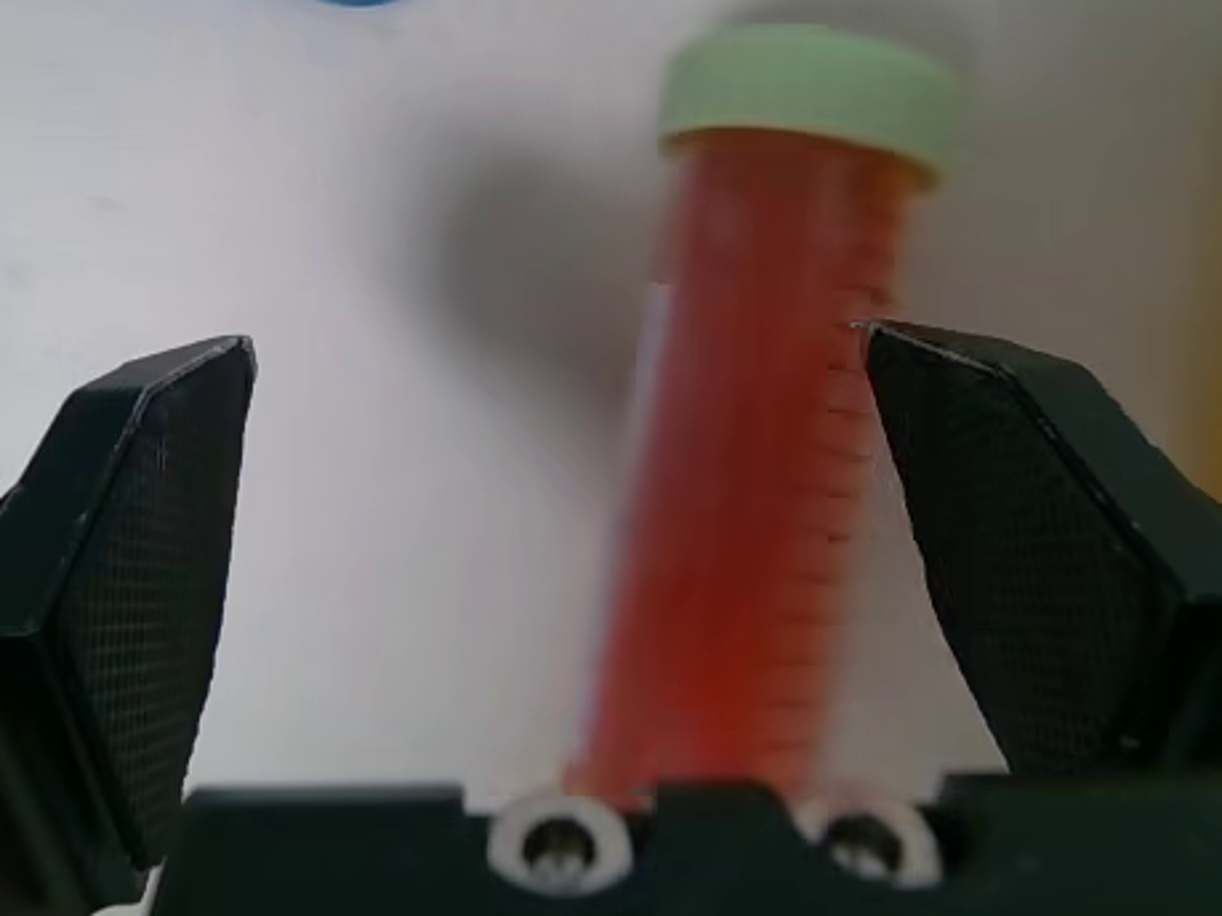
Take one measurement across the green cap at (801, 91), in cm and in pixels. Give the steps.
Actual size ≈ 3.2 cm
Edge pixels: (669, 75), (959, 112)
Size in the image = sqrt((959 - 669)^2 + (112 - 75)^2) = 292 px
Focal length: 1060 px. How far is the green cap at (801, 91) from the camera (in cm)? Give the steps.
Distance from the camera = focal length * actual size / size in the image = 1060 * 3.2 / 292 = 11.6 cm
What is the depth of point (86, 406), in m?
0.08
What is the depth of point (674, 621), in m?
0.11
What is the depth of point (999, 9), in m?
0.13
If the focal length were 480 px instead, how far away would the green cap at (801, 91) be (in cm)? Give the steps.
Distance from the camera = focal length * actual size / size in the image = 480 * 3.2 / 292 = 5.3 cm
